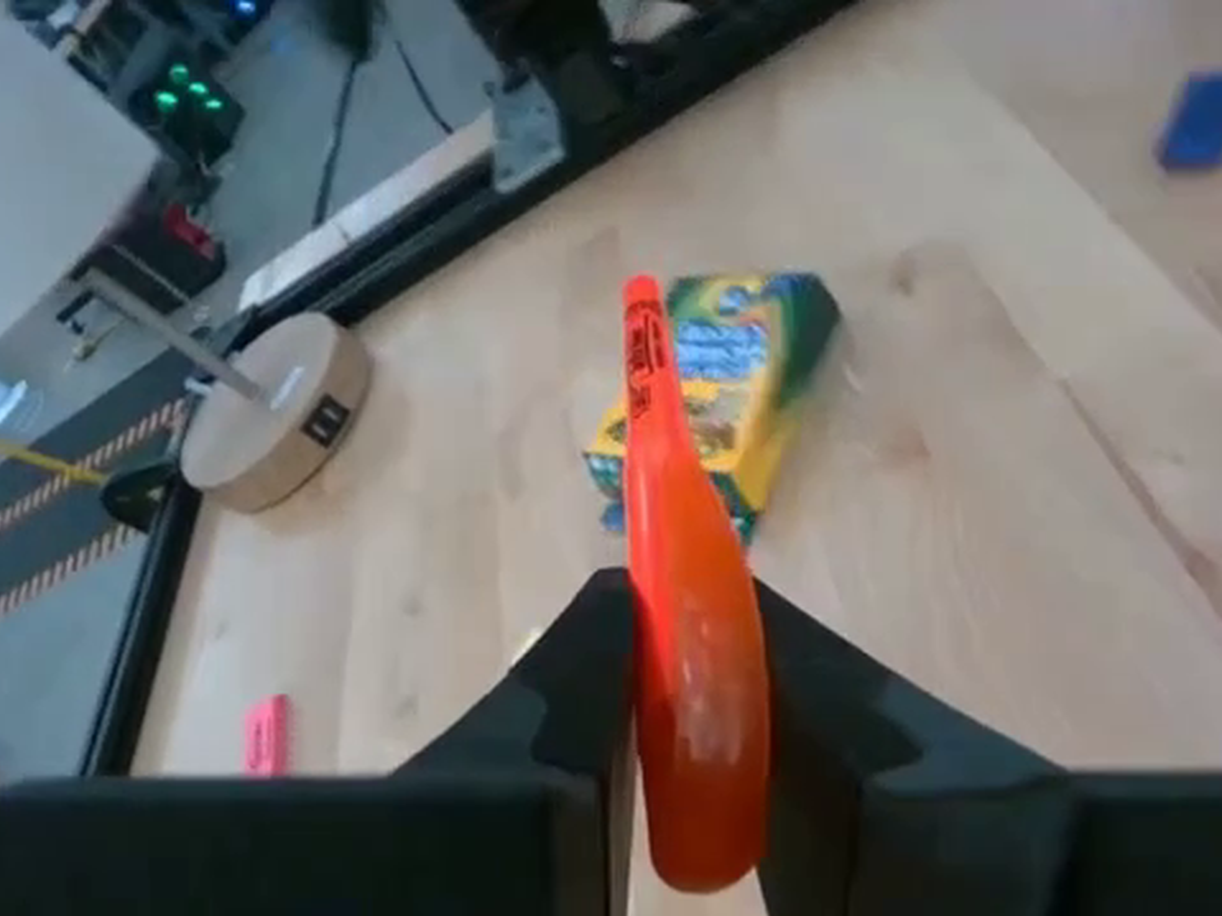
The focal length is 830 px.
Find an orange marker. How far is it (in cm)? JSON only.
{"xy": [702, 651], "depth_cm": 8.2}
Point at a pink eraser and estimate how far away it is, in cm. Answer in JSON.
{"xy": [271, 715], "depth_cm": 40.0}
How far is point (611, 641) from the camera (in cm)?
8.4
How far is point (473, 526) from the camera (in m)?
0.402
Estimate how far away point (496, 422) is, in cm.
43.7
